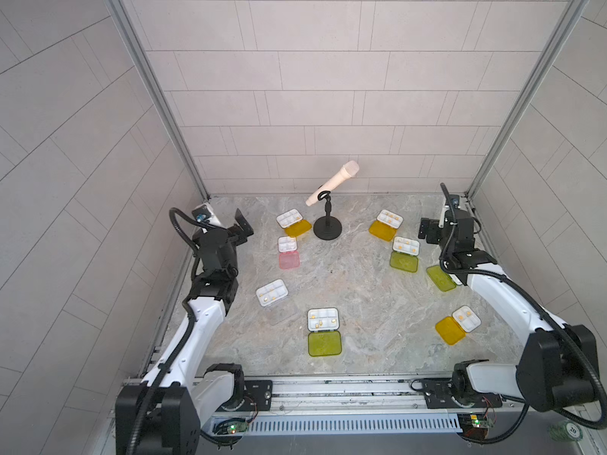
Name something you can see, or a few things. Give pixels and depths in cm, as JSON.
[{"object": "yellow pillbox", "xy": [385, 226], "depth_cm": 110.1}]
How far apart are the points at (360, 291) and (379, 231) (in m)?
0.27
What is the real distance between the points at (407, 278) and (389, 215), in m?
0.28
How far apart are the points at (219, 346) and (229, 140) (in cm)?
71.4
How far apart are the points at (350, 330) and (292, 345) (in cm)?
18.1
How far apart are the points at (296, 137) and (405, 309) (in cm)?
72.0
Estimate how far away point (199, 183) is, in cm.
119.1
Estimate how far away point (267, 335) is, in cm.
84.6
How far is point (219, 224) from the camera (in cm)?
67.4
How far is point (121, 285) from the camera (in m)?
0.77
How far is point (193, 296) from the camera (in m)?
0.56
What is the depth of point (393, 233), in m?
1.10
